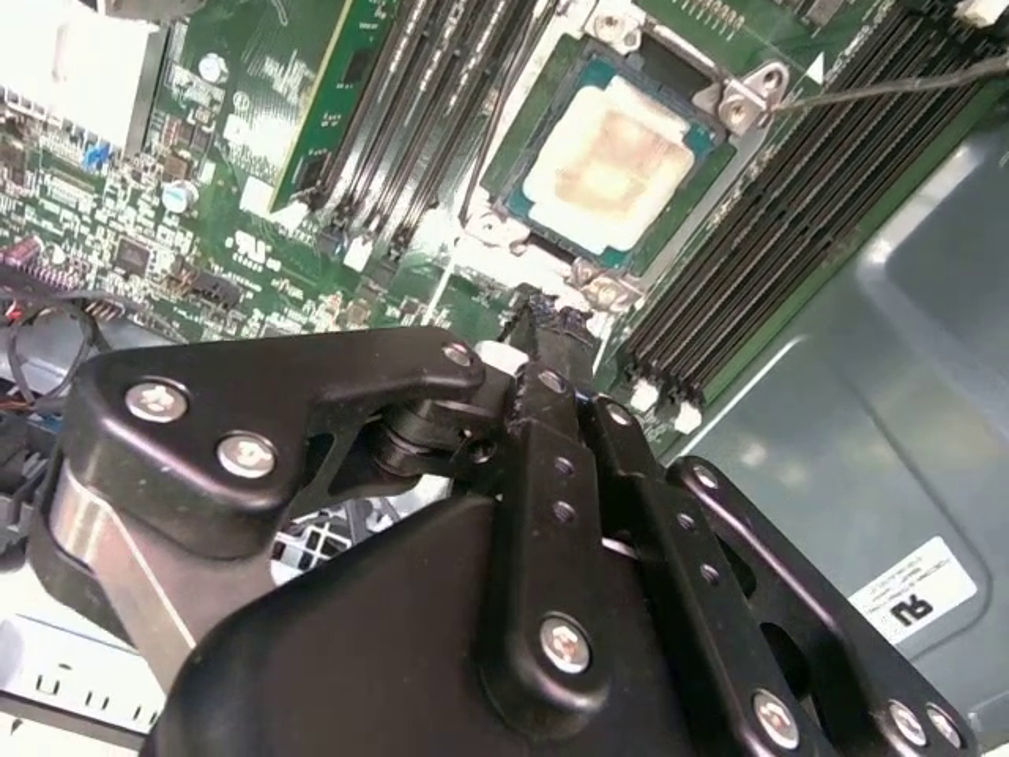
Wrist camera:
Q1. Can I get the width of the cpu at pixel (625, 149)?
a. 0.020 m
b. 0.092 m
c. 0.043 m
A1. c

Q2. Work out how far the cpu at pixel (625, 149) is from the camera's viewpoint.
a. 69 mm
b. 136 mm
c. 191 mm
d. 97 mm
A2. c

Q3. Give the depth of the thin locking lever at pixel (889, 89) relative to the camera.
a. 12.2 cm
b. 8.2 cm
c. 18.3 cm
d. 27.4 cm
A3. c

